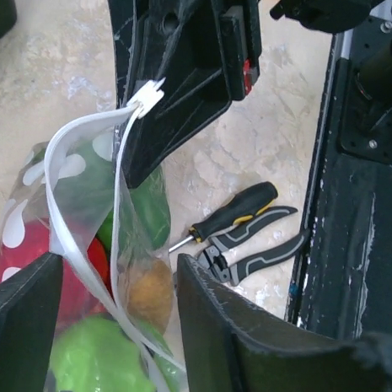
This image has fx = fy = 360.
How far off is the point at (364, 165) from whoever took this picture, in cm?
45.6 cm.
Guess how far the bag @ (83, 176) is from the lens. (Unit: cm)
17.4 cm.
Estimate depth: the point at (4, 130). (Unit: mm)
362 mm.
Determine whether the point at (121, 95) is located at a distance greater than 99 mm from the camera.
Yes.
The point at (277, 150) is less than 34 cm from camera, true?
No.
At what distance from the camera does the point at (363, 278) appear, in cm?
41.5 cm.
